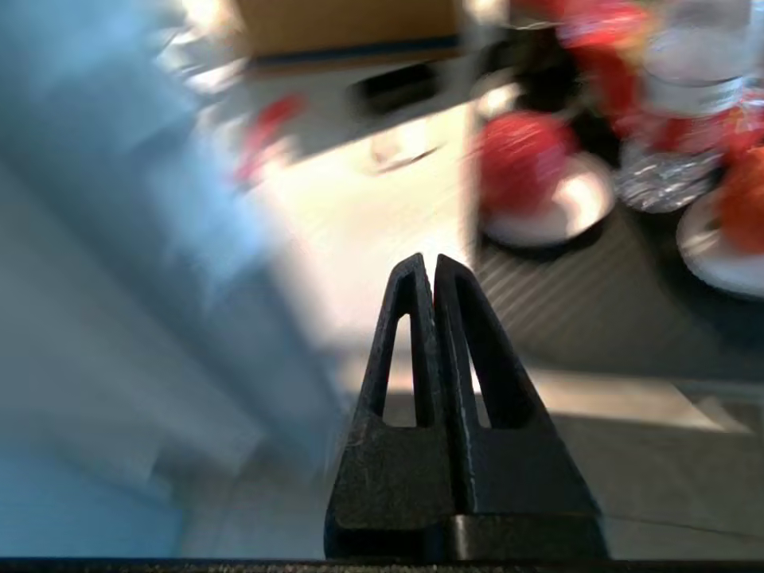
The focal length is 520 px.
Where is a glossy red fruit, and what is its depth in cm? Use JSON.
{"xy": [525, 140], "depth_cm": 39.4}
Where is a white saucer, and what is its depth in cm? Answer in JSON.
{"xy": [582, 204], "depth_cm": 44.0}
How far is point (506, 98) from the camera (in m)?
0.547
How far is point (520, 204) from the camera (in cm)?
42.1
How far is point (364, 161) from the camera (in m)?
0.535
